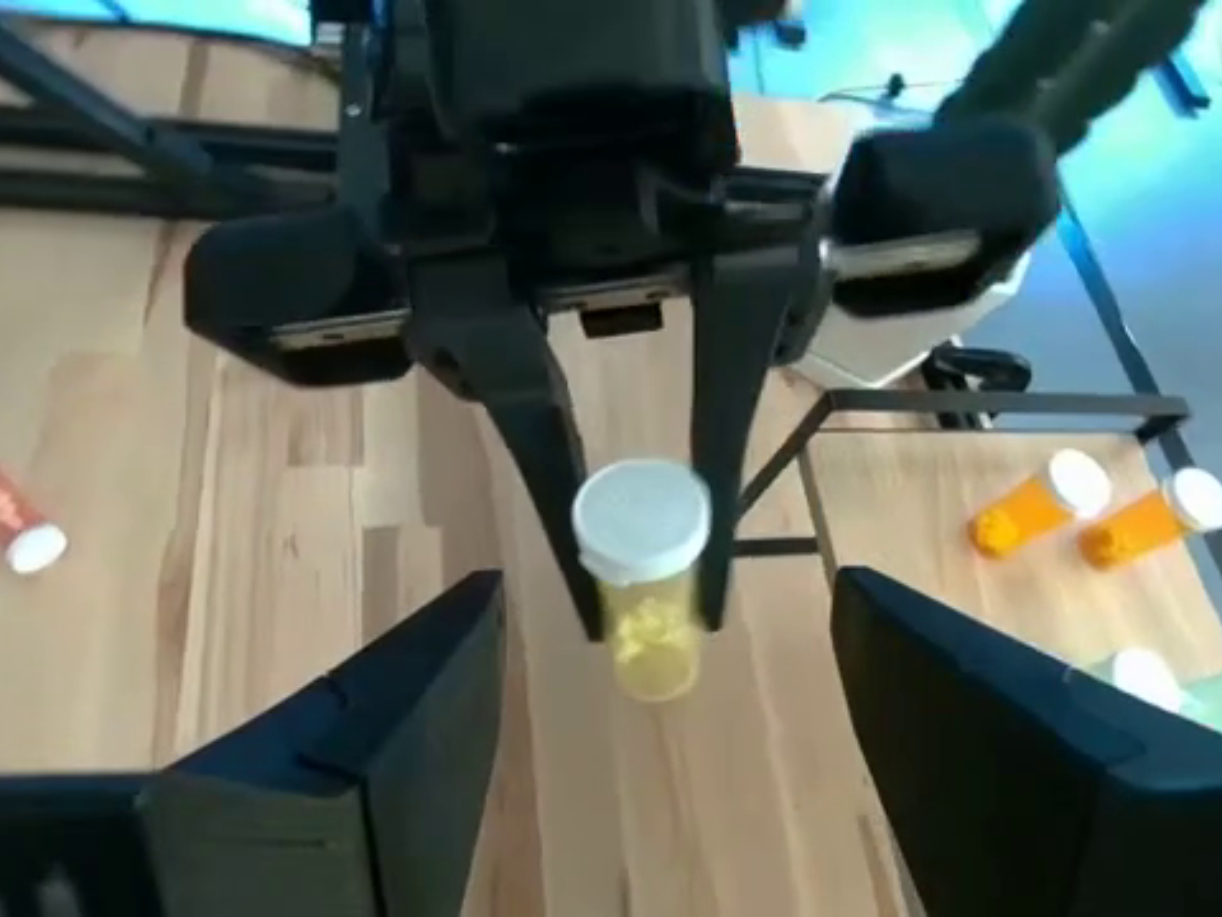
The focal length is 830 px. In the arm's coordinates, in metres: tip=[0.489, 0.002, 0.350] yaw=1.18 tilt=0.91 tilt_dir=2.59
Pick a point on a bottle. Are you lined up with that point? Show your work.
Bottle: pixel (642, 574)
Going straight down, the gripper lands at: (480, 854)
Error right in the image ≈ 0.006 m
Error up in the image ≈ 0.023 m
Image right, in the arm's axes = (cos(yaw), sin(yaw)) = (cos(1.18), sin(1.18)) = (0.381, 0.925)
Image up, in the arm's axes = (-sin(yaw), cos(yaw)) = (-0.925, 0.381)
Move = error right × image right + error up × image up = 0.006 × (0.381, 0.925) + 0.023 × (-0.925, 0.381) = (-0.019, 0.014) m
Goal = tip + move = (0.489, 0.002) + (-0.019, 0.014) = (0.470, 0.016) m
Distance to move = √((-0.019)² + 0.014²) = 0.024 m
Lined up (within 0.02 m)? 0.024 ≥ 0.02, so no
